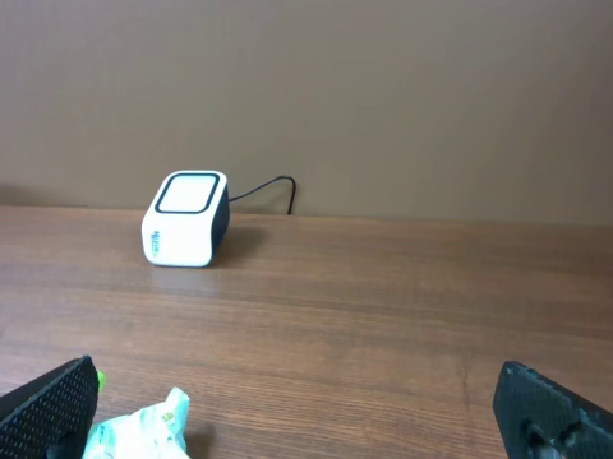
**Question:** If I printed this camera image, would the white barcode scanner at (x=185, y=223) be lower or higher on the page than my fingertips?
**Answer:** Higher.

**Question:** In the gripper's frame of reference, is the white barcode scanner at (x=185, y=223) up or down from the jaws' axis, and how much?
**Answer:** 5.0 in down.

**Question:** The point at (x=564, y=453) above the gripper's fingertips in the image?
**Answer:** No.

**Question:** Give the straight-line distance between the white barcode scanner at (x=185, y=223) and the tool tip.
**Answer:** 16.5 in.

